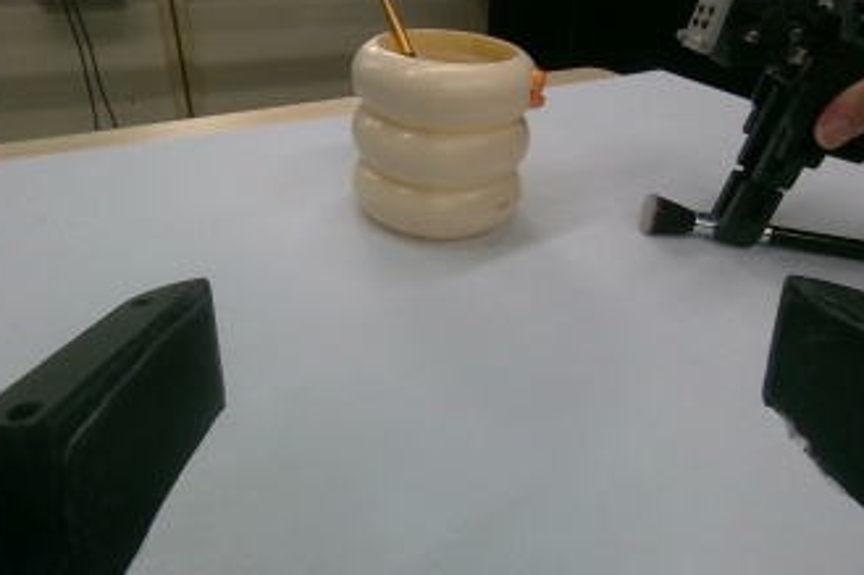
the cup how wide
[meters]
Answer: About 0.097 metres.
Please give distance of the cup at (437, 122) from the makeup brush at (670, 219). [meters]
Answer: About 0.161 metres.
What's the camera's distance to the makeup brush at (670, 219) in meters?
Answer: About 0.346 metres.
